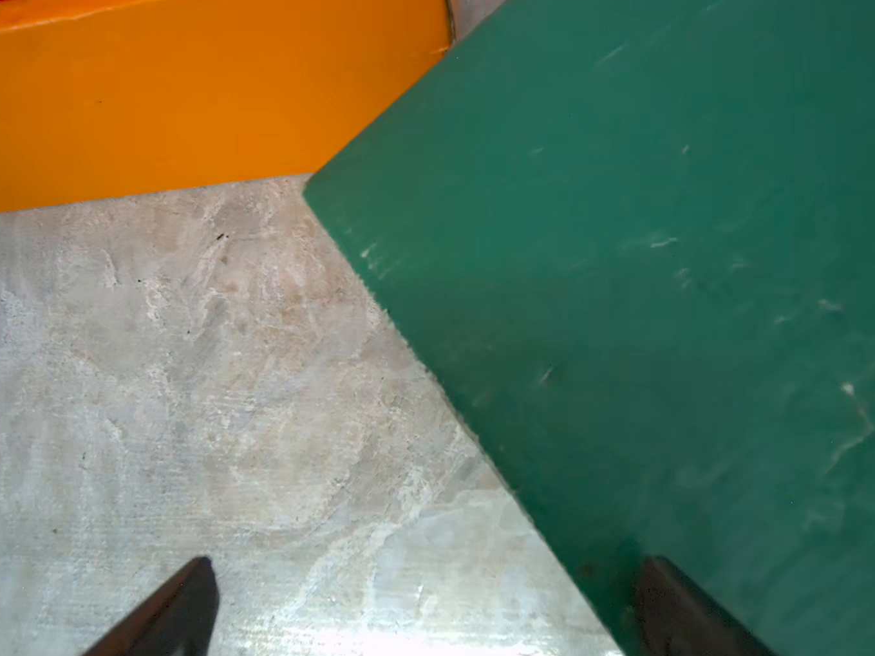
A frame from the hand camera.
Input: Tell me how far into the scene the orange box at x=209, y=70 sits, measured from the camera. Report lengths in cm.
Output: That's 17.2 centimeters.
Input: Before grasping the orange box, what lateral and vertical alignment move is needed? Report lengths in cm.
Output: That's 9.2 centimeters to the left and 9.9 centimeters up.
